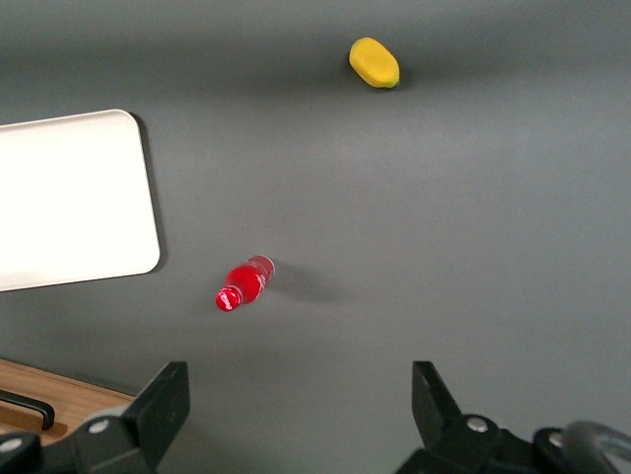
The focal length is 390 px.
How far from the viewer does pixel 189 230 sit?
0.623m

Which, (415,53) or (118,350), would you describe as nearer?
(415,53)

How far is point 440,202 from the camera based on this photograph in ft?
1.952

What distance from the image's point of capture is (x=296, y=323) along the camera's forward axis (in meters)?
0.631

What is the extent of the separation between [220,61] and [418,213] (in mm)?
376

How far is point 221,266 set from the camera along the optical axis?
24.71 inches

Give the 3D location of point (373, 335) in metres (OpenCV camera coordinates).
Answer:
(0.083, 0.163, 0.629)

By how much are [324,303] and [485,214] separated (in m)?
0.282

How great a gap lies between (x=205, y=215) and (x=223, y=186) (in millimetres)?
55

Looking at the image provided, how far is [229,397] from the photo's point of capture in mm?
658

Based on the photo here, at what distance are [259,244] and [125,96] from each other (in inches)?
12.04

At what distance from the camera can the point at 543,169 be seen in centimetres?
58.0

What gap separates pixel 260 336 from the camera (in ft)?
2.095

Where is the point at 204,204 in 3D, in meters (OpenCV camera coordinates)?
(-0.184, -0.046, 0.617)

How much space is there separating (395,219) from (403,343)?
0.656 ft

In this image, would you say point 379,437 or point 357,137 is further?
point 379,437

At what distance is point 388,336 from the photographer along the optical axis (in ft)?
2.062

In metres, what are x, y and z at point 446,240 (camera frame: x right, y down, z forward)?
(0.192, 0.010, 0.602)

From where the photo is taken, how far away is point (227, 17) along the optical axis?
57.7 centimetres

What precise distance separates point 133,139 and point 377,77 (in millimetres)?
379

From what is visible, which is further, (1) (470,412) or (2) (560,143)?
(1) (470,412)
